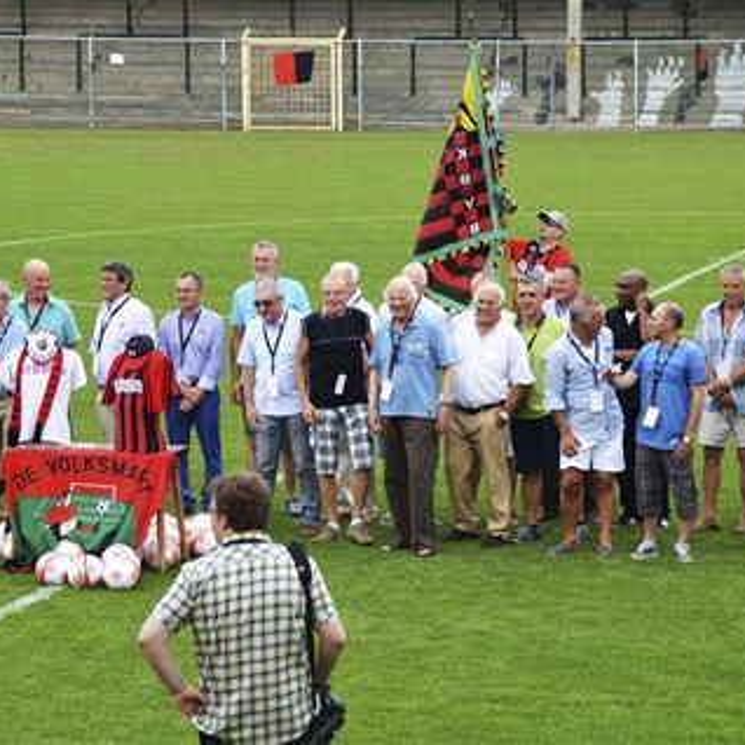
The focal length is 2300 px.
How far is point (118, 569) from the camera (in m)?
15.33
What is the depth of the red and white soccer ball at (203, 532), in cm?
1594.5
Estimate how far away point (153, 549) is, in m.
15.80
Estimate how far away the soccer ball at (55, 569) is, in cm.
1551.6
